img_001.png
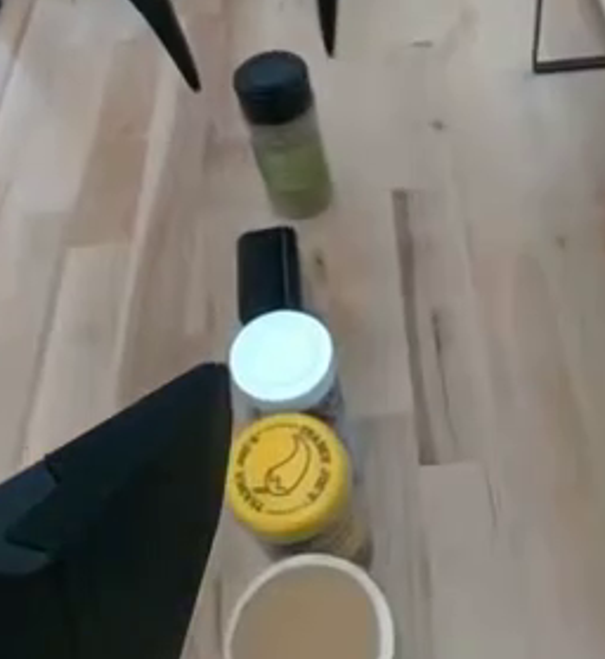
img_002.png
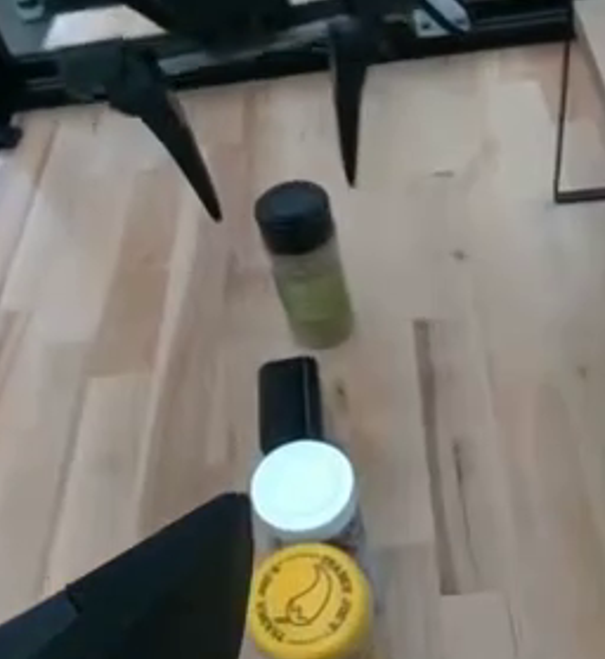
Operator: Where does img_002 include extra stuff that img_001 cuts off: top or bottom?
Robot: Top.
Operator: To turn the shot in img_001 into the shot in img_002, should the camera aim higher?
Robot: Yes.
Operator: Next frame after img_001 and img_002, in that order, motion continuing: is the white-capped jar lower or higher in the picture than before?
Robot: Lower.
